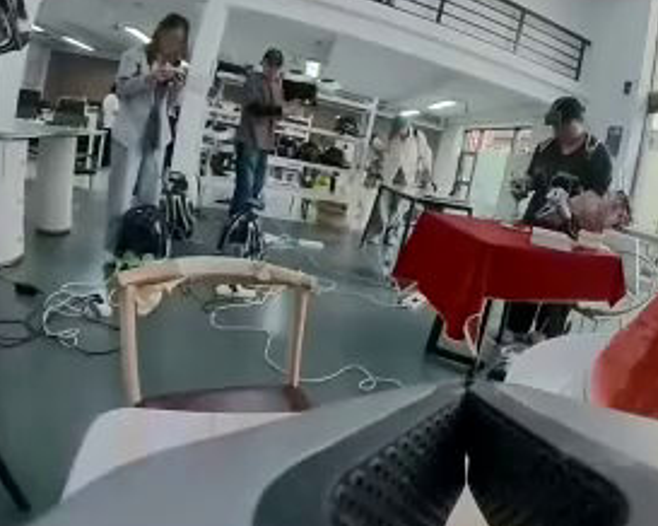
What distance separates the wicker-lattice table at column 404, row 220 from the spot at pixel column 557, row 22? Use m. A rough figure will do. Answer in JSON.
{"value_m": null}
Point to a red-covered table, then give the depth in m. Answer in JSON.
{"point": [504, 269], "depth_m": 1.1}
Distance from camera to the spot at pixel column 606, row 288: does it exceed 3 m? Answer in JSON.
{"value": false}
